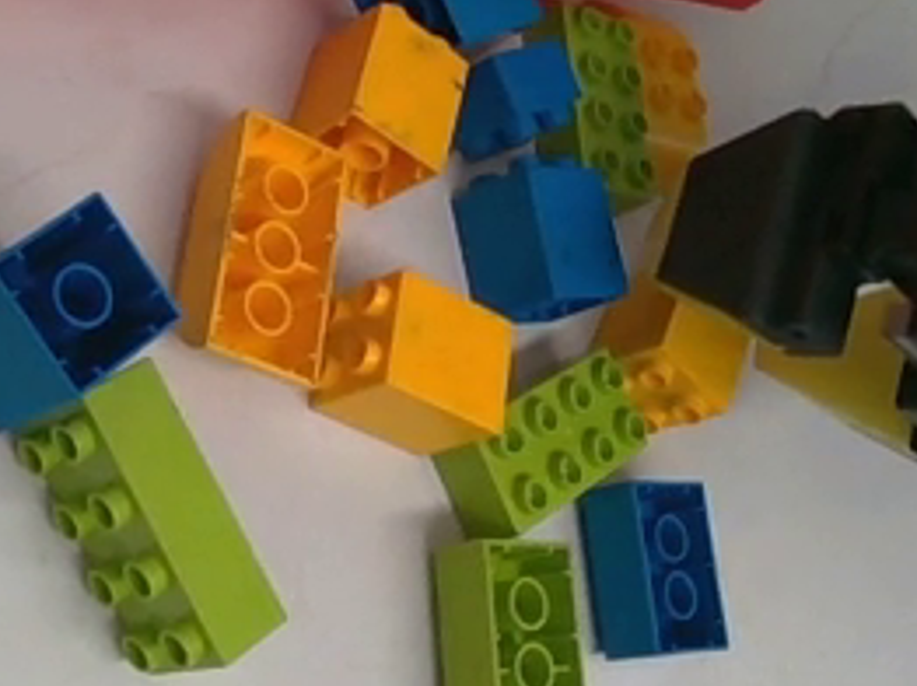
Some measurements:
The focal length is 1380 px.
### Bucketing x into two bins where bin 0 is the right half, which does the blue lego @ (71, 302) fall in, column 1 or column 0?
column 1

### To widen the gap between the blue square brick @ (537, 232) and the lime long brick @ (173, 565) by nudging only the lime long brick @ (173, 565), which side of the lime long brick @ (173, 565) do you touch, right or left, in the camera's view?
right

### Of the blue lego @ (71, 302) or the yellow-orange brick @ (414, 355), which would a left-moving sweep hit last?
the blue lego

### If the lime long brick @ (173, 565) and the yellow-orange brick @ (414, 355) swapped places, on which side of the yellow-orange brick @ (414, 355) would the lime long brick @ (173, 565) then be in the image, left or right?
right

